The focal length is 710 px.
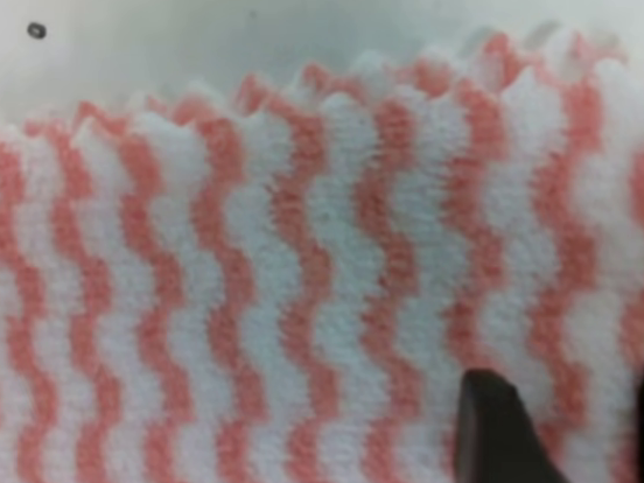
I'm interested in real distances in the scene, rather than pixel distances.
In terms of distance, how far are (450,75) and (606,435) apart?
6.4 centimetres

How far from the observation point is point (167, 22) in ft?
0.417

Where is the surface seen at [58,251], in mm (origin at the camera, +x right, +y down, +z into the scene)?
(-50, 2, 135)

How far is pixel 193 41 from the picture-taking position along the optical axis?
0.416ft

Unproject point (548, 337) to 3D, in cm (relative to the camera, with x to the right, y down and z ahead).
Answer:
(3.8, 1.6, 11.9)

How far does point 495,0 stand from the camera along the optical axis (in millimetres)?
118

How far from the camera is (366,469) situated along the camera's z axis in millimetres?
129

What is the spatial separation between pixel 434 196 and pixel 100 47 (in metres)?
0.066

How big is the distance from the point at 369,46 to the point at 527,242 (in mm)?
42

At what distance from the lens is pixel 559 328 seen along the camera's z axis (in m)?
0.118

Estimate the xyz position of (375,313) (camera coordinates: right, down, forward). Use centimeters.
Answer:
(0.9, 1.3, 12.6)

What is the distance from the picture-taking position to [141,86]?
12.9 centimetres

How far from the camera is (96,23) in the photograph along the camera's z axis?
0.424 ft

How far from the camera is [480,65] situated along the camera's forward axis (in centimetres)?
11.9

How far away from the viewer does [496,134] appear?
11.9cm

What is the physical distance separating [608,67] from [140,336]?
0.308 ft
